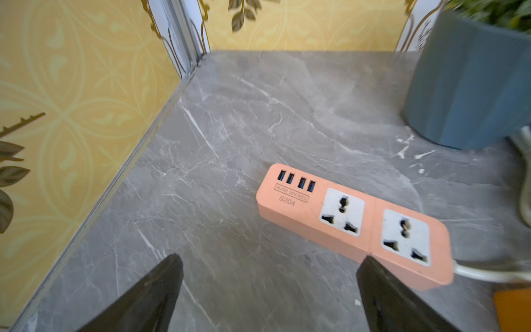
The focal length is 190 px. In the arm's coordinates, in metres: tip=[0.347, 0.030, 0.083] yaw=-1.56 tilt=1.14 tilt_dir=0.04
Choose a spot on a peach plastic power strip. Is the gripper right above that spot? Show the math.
Peach plastic power strip: at (347, 220)
Where the gripper would land: (273, 287)
Offset right in the image ≈ 0.065 m
Offset up in the image ≈ 0.041 m
Image right, in the arm's axes = (cos(yaw), sin(yaw)) = (cos(-1.56), sin(-1.56)) = (0.011, -1.000)
Image up, in the arm's axes = (-sin(yaw), cos(yaw)) = (1.000, 0.011)
Move = offset right × image right + offset up × image up = 0.065 × (0.011, -1.000) + 0.041 × (1.000, 0.011) = (0.042, -0.065) m
Target = tip + move = (0.347, 0.030) + (0.042, -0.065) = (0.389, -0.035) m
Distance to move = √(0.042² + (-0.065)²) = 0.077 m
Lined up (within 0.02 m)? 0.077 ≥ 0.02, so no
